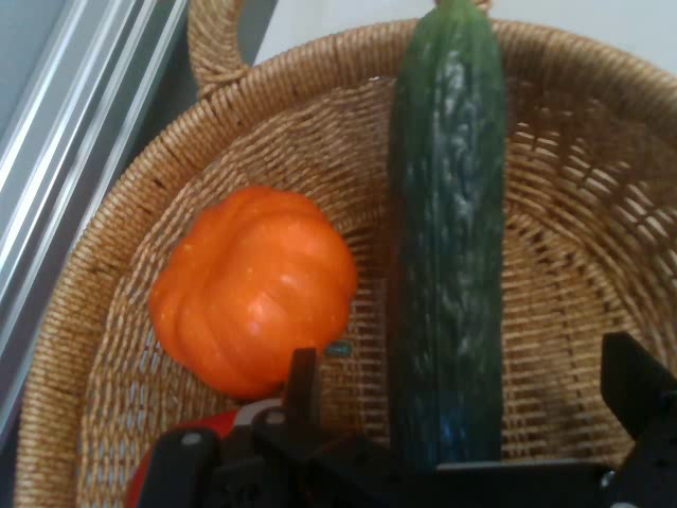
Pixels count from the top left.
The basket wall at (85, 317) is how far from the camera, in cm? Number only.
23.3

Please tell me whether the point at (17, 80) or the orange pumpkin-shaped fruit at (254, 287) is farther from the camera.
point at (17, 80)

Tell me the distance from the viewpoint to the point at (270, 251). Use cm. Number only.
21.2

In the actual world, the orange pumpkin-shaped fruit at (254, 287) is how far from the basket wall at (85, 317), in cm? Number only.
7.1

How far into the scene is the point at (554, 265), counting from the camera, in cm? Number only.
24.8

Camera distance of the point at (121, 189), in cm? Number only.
23.2

